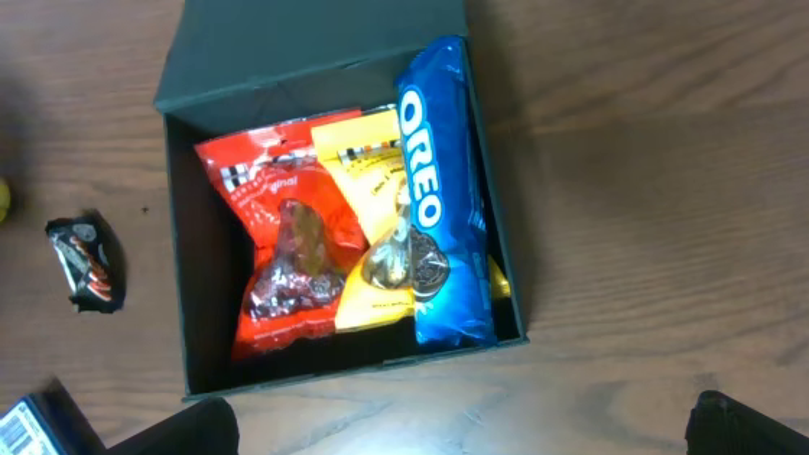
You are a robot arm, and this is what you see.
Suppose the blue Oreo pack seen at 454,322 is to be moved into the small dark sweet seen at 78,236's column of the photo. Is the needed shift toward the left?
Yes
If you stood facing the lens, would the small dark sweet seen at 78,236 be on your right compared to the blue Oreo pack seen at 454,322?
Yes
